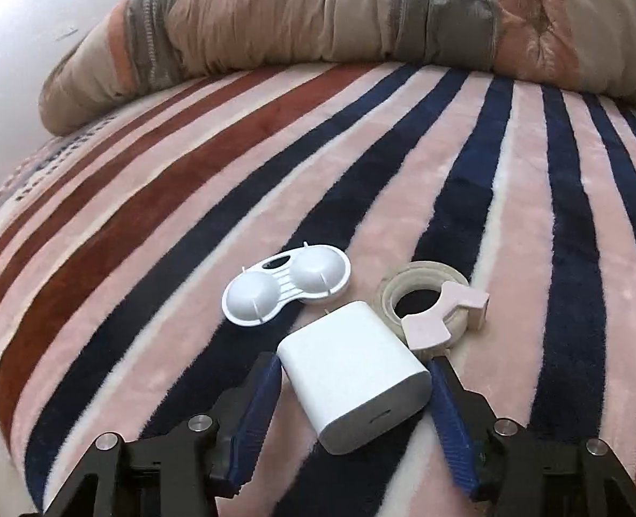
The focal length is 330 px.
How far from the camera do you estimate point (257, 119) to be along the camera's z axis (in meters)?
0.338

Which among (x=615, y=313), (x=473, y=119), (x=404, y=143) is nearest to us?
(x=615, y=313)

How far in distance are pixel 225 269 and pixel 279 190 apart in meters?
0.073

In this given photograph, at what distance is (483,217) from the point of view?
170 millimetres

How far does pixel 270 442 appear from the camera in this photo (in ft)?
0.351

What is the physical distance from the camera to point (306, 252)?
15.8 centimetres

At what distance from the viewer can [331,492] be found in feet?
0.298

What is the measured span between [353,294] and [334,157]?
0.436ft

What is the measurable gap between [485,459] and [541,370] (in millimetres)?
66

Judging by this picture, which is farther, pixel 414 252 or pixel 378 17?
pixel 378 17

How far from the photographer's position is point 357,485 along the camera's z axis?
9.1 centimetres

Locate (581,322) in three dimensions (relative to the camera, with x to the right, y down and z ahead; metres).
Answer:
(0.118, 0.027, 0.112)

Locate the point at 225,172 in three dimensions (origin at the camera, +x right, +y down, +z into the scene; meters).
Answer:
(-0.076, -0.070, 0.256)

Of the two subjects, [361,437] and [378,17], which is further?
[378,17]

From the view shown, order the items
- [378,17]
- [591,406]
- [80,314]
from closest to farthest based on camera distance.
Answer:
[591,406] < [80,314] < [378,17]

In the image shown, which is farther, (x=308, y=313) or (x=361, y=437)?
(x=308, y=313)

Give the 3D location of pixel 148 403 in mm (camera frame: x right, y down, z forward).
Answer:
(-79, 64, 125)

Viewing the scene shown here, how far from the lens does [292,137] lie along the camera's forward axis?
0.935 feet

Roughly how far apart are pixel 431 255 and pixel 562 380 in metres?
0.088

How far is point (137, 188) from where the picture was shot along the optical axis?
274mm

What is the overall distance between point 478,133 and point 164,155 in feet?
1.022

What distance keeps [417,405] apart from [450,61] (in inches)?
19.23

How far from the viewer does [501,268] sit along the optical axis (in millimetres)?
143
